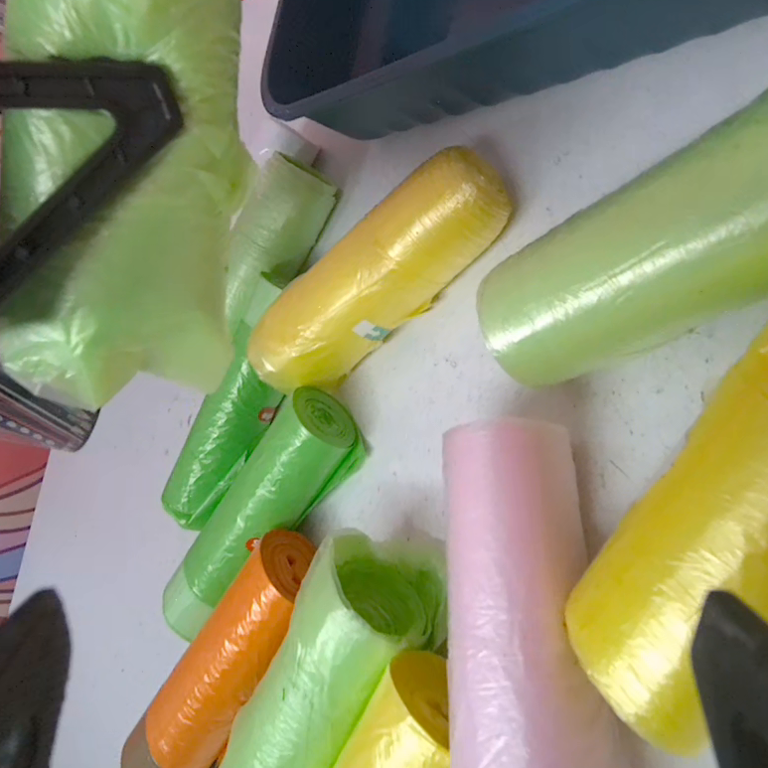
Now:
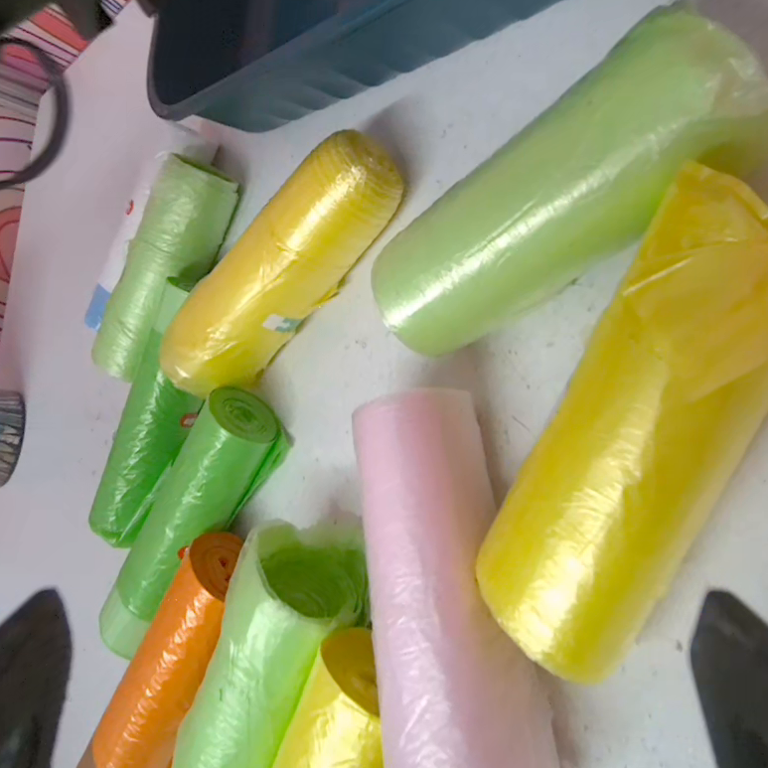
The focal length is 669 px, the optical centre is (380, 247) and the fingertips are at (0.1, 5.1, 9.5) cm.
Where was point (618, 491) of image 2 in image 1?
[738, 559]
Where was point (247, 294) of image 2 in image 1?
[342, 297]
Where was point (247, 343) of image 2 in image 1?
[335, 346]
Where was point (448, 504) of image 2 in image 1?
[539, 541]
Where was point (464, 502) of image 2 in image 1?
[555, 541]
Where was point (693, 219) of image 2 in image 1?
out of view
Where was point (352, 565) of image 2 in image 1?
[423, 586]
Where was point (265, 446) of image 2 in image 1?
[343, 451]
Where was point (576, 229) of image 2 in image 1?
[708, 275]
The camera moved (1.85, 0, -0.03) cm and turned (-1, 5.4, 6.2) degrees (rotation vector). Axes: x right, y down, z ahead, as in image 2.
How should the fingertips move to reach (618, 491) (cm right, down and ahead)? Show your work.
In image 1: (738, 559)
Lens distortion: small
With the camera's turn undone = (738, 559) rotated by (1, -5.4, -6.2) degrees = (687, 496)
Shift in x = 687 - 618 = 69 px
Pixels from centre = 687 - 380 = 307 px
Depth = (focal length * move right - pixels from centre * move ahead) / shift = (669 * 1.85 - 307 * (-0.03)) / 69 = (1237.65 - (-9.21)) / 69 = 1246.86 / 69 = 18.1 cm
Right of the camera: about 6.5 cm
Down from the camera: about 6.2 cm
Offset = (right, down, depth) - fingertips = (6.5, 6.2, 18.1) - (0.1, 5.1, 9.5) = (6.4, 1.1, 8.6) cm
Would the fingertips close on that exact spot? no
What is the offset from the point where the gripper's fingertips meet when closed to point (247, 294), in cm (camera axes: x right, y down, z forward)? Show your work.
In image 1: (342, 297)
Lens distortion: small
With the camera's turn undone = (342, 297) rotated by (1, -5.4, -6.2) degrees = (283, 293)
Shift in x = 283 - 247 = 36 px
Pixels from centre = 283 - 380 = -97 px
Depth = (focal length * move right - pixels from centre * move ahead) / shift = (669 * 1.85 - (-97) * (-0.03)) / 36 = (1237.65 - 2.91) / 36 = 1234.74 / 36 = 34.3 cm
Right of the camera = (x - centre x) * depth / focal length = (247 - 380) * 34.3 / 669 = -6.8 cm
Down from the camera = (y - centre y) * depth / focal length = (294 - 247) * 34.3 / 669 = 2.4 cm
Offset = (right, down, depth) - fingertips = (-6.8, 2.4, 34.3) - (0.1, 5.1, 9.5) = (-6.9, -2.7, 24.8) cm
Would the fingertips close on that exact spot? no
